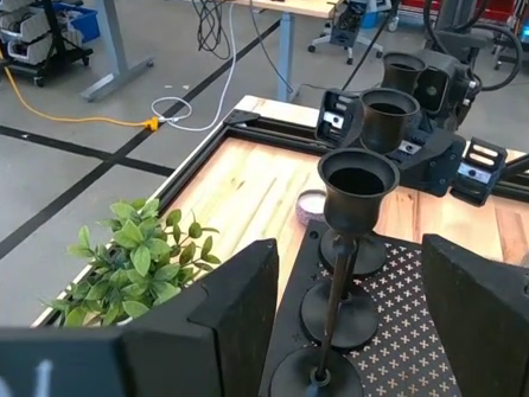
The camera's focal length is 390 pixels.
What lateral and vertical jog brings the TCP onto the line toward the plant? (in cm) left: 16.1 / down: 12.4
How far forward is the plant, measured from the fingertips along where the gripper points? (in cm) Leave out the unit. 19.4
